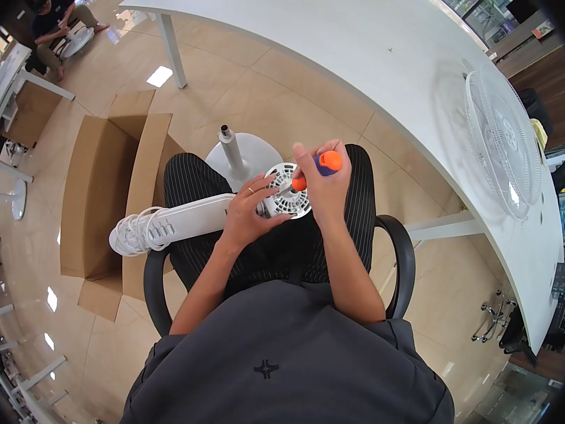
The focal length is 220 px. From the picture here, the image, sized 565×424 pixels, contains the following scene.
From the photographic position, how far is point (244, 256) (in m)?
0.509

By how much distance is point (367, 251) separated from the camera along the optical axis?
18.86 inches

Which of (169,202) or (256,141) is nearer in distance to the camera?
(169,202)

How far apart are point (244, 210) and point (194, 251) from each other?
17.4cm

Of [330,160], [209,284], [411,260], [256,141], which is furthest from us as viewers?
[256,141]

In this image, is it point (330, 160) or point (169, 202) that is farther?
point (169, 202)

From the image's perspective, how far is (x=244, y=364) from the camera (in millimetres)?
223

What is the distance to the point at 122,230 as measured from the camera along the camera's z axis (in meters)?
0.387

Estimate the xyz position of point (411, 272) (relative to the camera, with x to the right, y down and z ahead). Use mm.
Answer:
(311, 145, 439)

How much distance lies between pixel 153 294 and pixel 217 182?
0.317 metres

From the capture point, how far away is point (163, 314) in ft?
1.262

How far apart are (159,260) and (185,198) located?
0.157m

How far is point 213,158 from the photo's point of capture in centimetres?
108.0

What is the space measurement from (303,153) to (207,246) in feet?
1.004

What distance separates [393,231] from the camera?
0.470 meters

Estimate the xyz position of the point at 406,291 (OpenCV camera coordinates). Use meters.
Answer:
(0.301, 0.191, 0.435)

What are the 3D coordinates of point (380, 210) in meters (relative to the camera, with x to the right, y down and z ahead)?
(0.561, -0.011, 1.151)

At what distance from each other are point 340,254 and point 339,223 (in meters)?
0.049

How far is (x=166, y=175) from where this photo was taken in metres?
0.503

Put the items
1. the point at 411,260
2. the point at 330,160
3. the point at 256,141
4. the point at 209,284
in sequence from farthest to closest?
the point at 256,141, the point at 411,260, the point at 209,284, the point at 330,160

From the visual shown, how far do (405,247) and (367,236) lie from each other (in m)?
0.100

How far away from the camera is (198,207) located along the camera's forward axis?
41.0cm

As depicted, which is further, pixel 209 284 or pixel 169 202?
pixel 169 202
